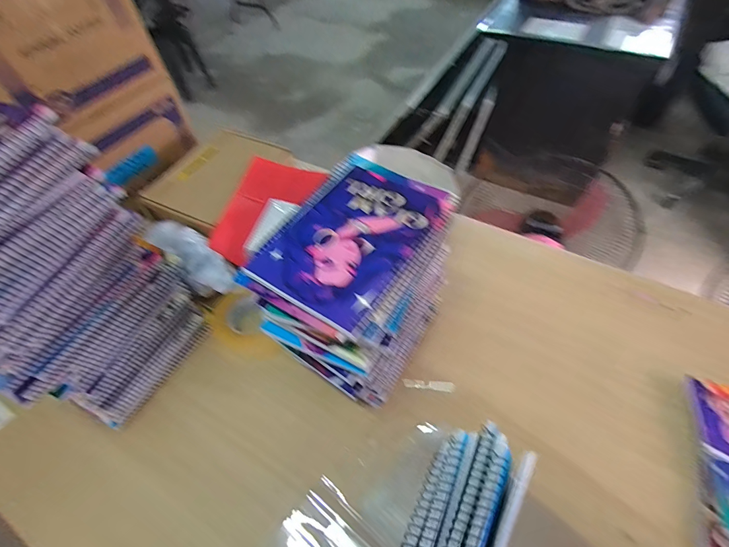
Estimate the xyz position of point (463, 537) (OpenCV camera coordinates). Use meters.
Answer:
(0.068, 0.179, 0.259)

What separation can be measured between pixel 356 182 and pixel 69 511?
730mm

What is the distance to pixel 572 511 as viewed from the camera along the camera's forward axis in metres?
0.501

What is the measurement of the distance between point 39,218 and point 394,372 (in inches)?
17.78

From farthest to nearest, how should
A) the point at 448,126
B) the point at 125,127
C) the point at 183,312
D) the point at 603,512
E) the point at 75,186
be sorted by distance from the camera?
the point at 448,126
the point at 125,127
the point at 183,312
the point at 603,512
the point at 75,186

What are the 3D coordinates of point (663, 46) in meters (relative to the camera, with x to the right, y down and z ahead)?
(1.269, -0.963, 1.615)

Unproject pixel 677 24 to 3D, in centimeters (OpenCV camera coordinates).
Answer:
(141.5, -112.8, 172.2)

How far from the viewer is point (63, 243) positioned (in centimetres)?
41.7

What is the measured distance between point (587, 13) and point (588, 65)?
300mm

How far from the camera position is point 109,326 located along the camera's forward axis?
1.696ft

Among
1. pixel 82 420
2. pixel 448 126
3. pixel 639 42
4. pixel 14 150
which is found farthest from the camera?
pixel 448 126

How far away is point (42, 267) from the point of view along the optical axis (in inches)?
16.04

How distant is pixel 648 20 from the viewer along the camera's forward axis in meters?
1.727

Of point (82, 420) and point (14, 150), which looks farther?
point (82, 420)

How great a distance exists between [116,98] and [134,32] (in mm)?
162

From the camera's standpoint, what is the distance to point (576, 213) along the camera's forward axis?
36.63 inches

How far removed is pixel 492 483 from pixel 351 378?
0.203 m

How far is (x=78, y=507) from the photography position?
2.147 ft

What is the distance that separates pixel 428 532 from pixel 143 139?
1060 mm

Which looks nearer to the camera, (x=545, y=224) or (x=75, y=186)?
(x=75, y=186)

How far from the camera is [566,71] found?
1.835 meters

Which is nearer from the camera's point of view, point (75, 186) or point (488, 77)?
point (75, 186)

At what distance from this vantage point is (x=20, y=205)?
36.9 centimetres
